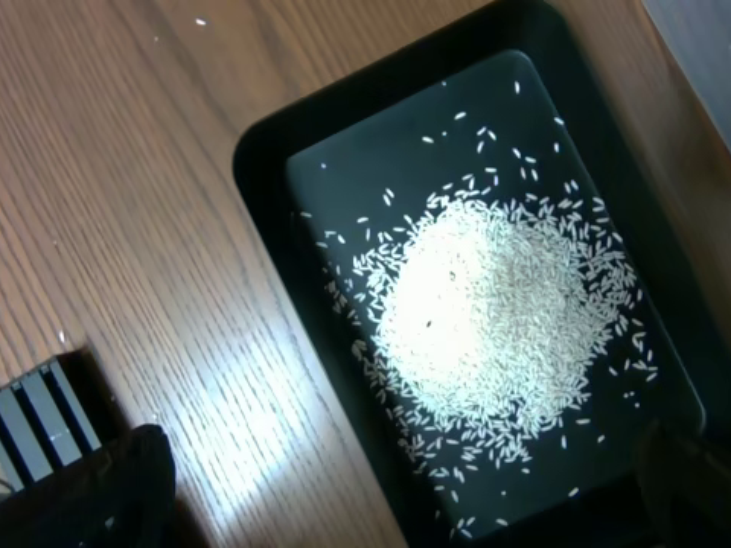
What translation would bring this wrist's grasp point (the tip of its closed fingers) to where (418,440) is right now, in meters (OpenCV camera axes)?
(0.025, 0.062, 0.189)

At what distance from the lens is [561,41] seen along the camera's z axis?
9.70 inches

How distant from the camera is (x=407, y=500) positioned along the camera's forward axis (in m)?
0.277

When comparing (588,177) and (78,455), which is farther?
(78,455)

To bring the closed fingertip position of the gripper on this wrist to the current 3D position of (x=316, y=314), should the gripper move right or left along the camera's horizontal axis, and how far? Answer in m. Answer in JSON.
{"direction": "left", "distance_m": 0.033}

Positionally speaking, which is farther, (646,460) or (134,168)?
(134,168)

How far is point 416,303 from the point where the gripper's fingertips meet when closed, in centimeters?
19.0

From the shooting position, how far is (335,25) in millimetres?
292

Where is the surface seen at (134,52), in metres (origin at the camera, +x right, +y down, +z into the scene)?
(-0.139, -0.135, 0.310)

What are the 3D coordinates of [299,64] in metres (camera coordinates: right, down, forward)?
(-0.038, -0.124, 0.295)

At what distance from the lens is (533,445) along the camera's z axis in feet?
0.901

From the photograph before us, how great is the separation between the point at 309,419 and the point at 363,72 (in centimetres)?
19.7

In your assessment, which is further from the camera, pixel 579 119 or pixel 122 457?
pixel 579 119

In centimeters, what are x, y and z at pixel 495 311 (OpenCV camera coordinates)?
(7.4, 2.1, 27.7)

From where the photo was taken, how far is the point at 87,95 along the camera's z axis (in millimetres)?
314

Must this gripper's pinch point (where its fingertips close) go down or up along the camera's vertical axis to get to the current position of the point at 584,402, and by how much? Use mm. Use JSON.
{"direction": "down", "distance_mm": 39}

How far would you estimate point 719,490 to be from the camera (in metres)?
0.064

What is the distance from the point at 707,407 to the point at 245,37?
34.1 centimetres

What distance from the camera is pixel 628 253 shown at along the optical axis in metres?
0.267

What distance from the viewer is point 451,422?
281 millimetres

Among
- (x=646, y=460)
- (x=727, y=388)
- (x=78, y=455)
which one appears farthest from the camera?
(x=78, y=455)

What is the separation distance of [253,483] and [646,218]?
0.269 metres

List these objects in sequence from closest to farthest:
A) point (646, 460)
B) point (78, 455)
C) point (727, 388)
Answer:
point (646, 460), point (727, 388), point (78, 455)

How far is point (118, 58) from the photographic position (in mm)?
311

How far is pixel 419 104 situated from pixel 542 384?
0.175 metres

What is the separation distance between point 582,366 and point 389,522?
5.69 inches
